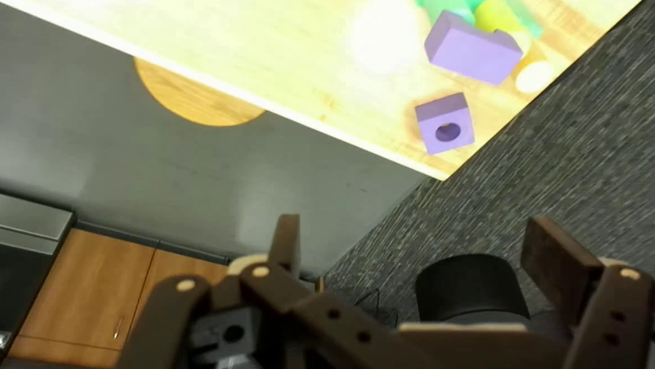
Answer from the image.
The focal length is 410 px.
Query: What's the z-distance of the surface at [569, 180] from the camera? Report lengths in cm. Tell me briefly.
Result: About 231cm.
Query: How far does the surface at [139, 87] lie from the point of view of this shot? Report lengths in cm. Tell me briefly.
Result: 175cm or so.
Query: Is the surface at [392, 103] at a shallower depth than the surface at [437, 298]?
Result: yes
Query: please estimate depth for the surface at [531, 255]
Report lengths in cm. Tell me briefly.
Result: It's about 15cm away.
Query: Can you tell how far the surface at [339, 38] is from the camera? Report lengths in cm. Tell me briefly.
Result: 55cm or so.
